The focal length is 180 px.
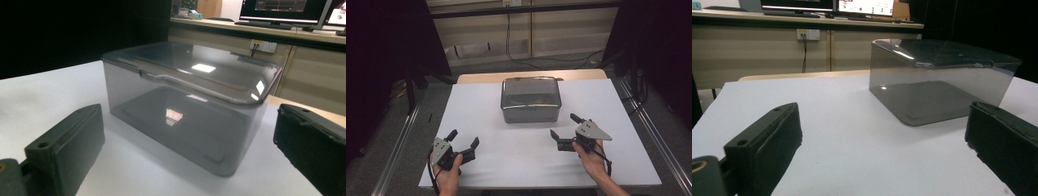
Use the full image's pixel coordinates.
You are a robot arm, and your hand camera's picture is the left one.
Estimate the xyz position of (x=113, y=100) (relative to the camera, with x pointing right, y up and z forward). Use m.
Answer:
(-0.095, -0.004, 0.286)

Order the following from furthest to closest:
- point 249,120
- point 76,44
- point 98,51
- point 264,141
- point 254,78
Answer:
point 98,51 > point 76,44 > point 264,141 > point 254,78 > point 249,120

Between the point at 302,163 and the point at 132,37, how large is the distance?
62.95 inches

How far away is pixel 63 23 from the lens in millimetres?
1068

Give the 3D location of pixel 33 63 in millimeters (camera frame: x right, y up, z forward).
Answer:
(-781, 193, 990)

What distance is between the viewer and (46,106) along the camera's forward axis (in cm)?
31.8

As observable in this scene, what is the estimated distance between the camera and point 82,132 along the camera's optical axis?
0.071 meters

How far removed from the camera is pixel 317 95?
1243mm

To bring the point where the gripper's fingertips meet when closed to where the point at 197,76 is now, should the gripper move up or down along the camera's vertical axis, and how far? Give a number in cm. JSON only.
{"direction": "up", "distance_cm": 2.9}

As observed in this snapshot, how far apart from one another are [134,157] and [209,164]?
0.305ft

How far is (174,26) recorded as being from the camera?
1302 millimetres

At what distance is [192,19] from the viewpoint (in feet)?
5.428

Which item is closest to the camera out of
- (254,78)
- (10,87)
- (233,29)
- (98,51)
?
(254,78)

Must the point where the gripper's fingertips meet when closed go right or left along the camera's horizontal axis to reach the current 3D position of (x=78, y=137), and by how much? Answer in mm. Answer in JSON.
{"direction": "left", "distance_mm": 45}

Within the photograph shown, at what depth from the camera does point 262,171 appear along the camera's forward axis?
214 millimetres

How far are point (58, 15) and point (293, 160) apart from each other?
129.9 cm

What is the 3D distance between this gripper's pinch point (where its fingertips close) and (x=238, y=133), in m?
0.091

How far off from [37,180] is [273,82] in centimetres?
22.9

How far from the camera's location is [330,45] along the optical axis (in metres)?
0.837

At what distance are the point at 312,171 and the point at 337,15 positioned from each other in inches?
68.59

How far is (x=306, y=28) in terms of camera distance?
1.334 m

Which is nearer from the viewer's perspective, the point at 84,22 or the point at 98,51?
the point at 84,22

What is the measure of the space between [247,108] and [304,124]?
9.5 cm

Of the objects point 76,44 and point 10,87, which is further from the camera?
point 76,44

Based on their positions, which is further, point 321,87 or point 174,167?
point 321,87

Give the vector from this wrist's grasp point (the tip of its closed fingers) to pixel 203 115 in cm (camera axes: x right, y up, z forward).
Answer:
(2.3, -1.2, 7.3)

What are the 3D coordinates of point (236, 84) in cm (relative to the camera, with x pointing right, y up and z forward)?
(6.6, 1.3, 18.1)
